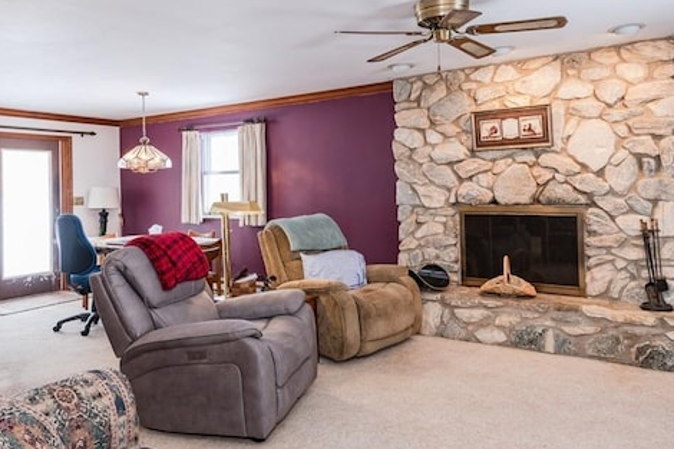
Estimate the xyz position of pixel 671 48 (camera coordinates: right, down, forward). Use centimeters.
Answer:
(242, -128, 380)

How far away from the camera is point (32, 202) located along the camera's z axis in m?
6.60

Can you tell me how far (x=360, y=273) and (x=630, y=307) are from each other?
2051 millimetres

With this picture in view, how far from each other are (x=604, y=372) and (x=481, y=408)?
1119 millimetres

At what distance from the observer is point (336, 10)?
3045 millimetres

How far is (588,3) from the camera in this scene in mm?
3050

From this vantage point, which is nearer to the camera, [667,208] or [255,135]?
[667,208]

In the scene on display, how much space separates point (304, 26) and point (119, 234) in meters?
5.33

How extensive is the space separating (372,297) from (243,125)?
3.06m

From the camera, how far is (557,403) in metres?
3.16

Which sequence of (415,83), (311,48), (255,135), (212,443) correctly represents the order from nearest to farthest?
(212,443) → (311,48) → (415,83) → (255,135)

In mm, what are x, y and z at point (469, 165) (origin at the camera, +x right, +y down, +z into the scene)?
(1190, -533, 4750)

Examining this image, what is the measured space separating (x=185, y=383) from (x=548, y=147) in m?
3.33

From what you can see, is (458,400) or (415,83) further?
(415,83)

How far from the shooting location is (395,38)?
366cm

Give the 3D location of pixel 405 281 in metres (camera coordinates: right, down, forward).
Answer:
(0.57, 0.48, 4.50)

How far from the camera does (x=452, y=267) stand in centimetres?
492

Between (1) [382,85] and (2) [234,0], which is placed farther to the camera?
(1) [382,85]

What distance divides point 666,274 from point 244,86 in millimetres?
4010

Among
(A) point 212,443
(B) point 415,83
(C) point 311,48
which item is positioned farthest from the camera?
(B) point 415,83

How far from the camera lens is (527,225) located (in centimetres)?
454

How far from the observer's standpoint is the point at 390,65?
4476 millimetres

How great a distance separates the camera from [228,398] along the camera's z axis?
2689 millimetres
